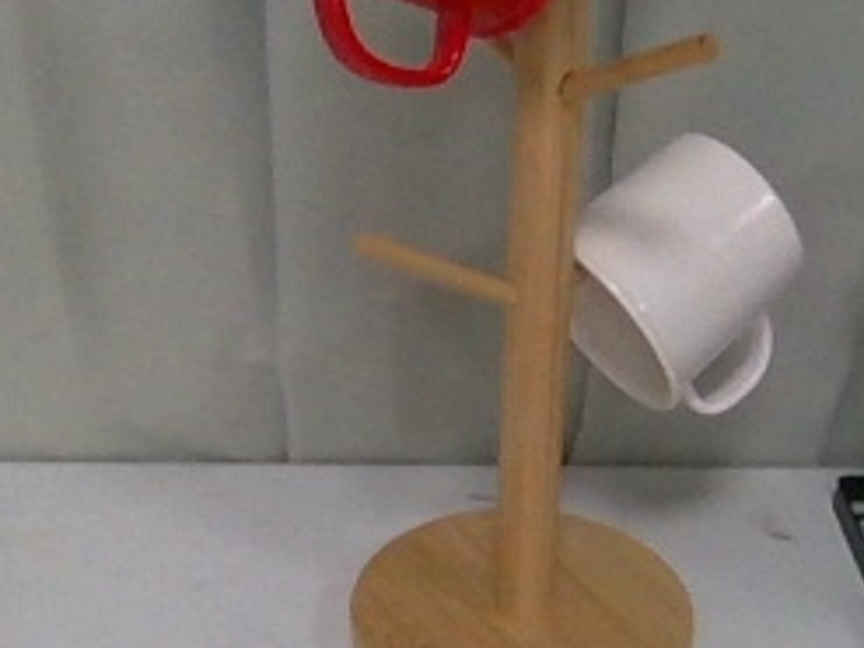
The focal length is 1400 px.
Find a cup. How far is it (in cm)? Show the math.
Location: (683, 250)
Edges: (599, 368), (774, 192)
Size in pixels = sqrt((774 - 599)^2 + (368 - 192)^2) = 248 px
Real size: about 8.5 cm
Depth = focal length * real size / size in pixels = 1400 * 8.5 / 248 = 48.0 cm
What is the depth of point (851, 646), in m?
0.525
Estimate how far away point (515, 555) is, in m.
0.496
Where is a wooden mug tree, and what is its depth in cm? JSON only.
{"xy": [512, 618], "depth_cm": 50.9}
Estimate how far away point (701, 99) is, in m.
0.501
